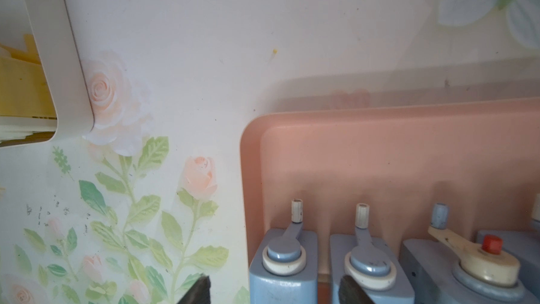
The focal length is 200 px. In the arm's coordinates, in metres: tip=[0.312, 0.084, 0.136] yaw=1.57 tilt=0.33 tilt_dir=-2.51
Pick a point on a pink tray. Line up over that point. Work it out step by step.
Pink tray: at (475, 156)
Where the gripper would land: (297, 202)
Gap right in the picture ≈ 0.152 m
Gap up in the picture ≈ 0.045 m
Picture right, in the arm's axes = (cos(yaw), sin(yaw)) = (cos(1.57), sin(1.57)) = (0.001, 1.000)
Picture up, in the arm's axes = (-sin(yaw), cos(yaw)) = (-1.000, 0.001)
Move = gap right * picture right + gap up * picture up = 0.152 * (0.001, 1.000) + 0.045 * (-1.000, 0.001) = (-0.045, 0.152) m
New position = tip + move = (0.312, 0.084) + (-0.045, 0.152) = (0.267, 0.236) m
Length of the move = sqrt((-0.045)^2 + 0.152^2) = 0.159 m
Lined up before moving (within 0.02 m)? 0.159 >= 0.02, so no
